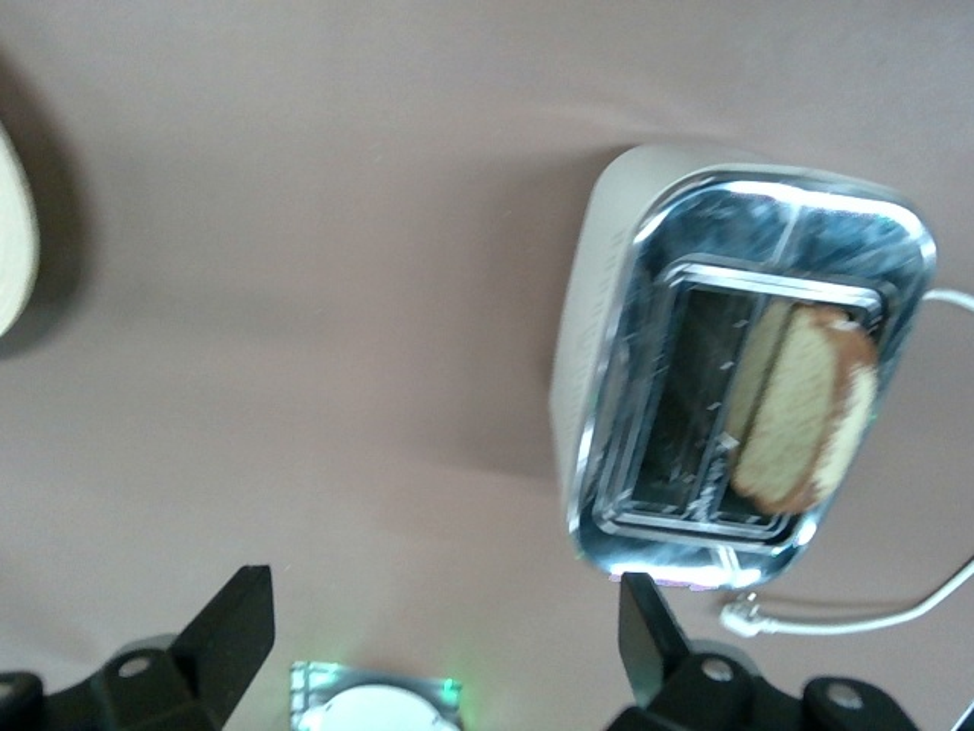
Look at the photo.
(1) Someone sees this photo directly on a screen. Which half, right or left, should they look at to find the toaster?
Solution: Right.
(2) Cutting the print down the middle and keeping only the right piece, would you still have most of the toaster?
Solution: Yes.
